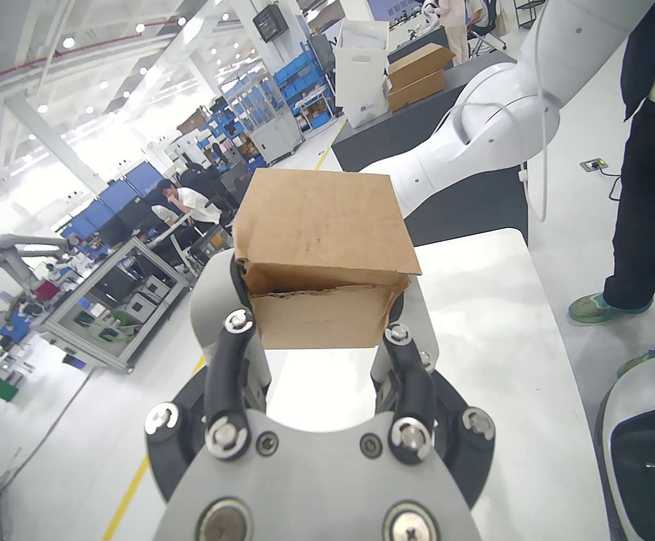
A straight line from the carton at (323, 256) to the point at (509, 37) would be 6.242 m long.
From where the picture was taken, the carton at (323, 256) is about 0.100 m away.
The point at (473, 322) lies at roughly 0.490 m from the camera.
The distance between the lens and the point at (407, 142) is 1.011 m.
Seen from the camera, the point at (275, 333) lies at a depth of 0.122 m.
